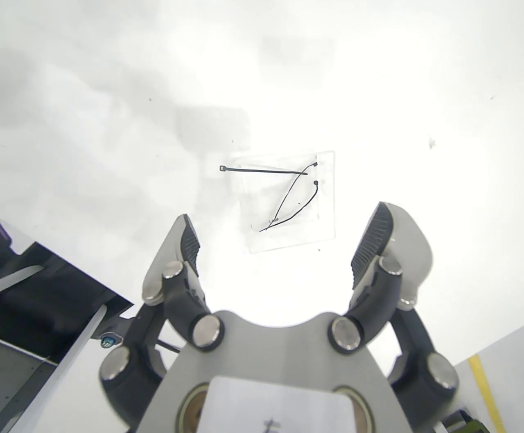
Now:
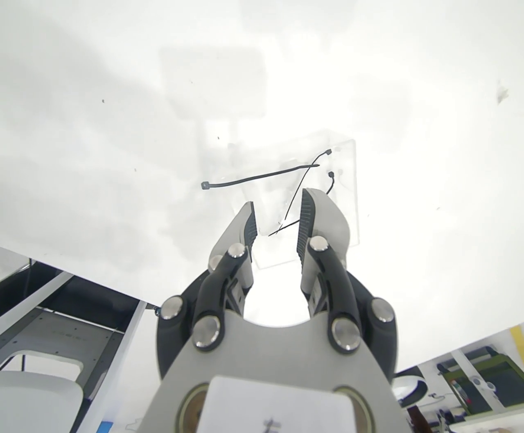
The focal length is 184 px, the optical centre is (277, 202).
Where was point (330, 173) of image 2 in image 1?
[315, 181]
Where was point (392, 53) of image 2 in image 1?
[360, 104]
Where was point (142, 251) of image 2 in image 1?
[135, 234]
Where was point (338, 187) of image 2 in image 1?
[320, 194]
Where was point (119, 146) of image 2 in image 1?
[150, 133]
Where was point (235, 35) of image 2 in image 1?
[259, 74]
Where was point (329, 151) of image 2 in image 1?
[315, 164]
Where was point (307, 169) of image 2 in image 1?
[297, 176]
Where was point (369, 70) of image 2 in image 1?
[345, 112]
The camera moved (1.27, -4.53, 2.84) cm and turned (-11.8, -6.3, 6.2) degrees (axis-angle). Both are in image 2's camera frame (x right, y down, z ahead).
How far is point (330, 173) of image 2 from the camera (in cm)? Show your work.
Match in image 1: (315, 181)
Lens distortion: small
With the camera's turn undone = (315, 181) rotated by (11.8, 6.3, -6.2) degrees = (334, 134)
Shift in y = 134 - 173 = -39 px
Pixels from centre = 134 - 202 = -68 px
Depth = (focal length × move down - pixels from centre × move ahead) / shift = (184 × (-4.53) - (-68) × 2.84) / (-39) = (-833.52 - (-193.12)) / (-39) = -640.4 / (-39) = 16.4 cm
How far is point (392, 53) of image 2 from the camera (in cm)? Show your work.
Match in image 1: (360, 104)
Lens distortion: small
With the camera's turn undone = (360, 104) rotated by (11.8, 6.3, -6.2) degrees = (386, 28)
Shift in y = 28 - 53 = -25 px
Pixels from centre = 28 - 202 = -174 px
Depth = (focal length × move down - pixels from centre × move ahead) / shift = (184 × (-4.53) - (-174) × 2.84) / (-25) = (-833.52 - (-494.16)) / (-25) = -339.36 / (-25) = 13.6 cm
